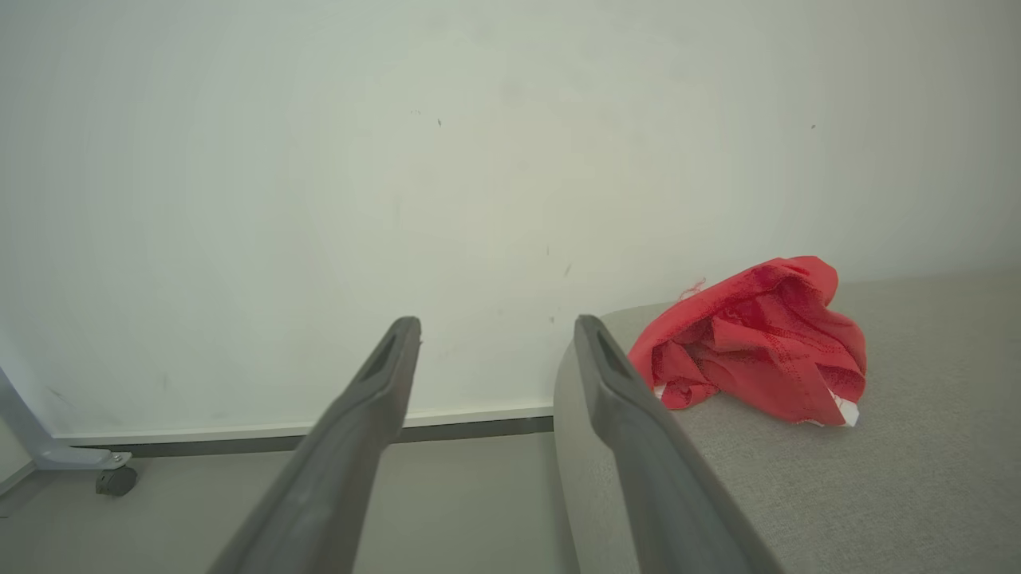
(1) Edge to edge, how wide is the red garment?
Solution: 0.106 m.
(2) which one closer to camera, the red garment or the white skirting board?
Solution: The red garment.
